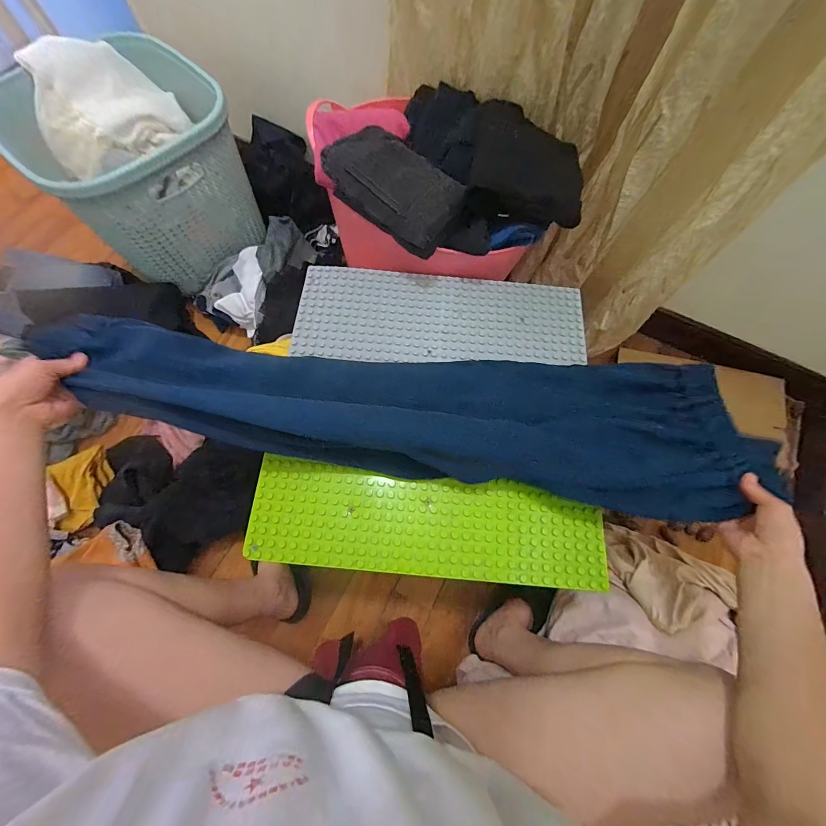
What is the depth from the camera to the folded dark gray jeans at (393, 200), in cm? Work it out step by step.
Opposite edges: (327, 146), (448, 236)
Actual size across the view: about 25.3 cm
Size in the image = sqrt((448 - 327)^2 + (236 - 146)^2) = 151 px
Focal length: about 350 px
Distance from the camera = focal length * actual size / size in the image = 350 * 25.3 / 151 = 58.6 cm
